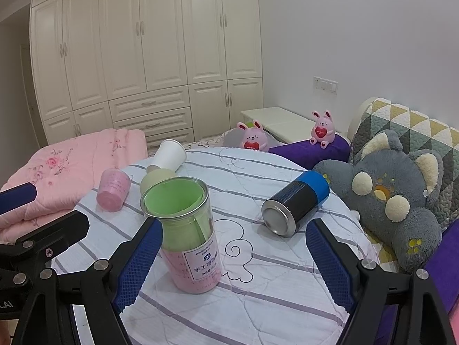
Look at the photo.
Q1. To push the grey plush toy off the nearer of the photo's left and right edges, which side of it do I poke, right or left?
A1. left

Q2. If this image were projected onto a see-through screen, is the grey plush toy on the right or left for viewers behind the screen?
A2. left

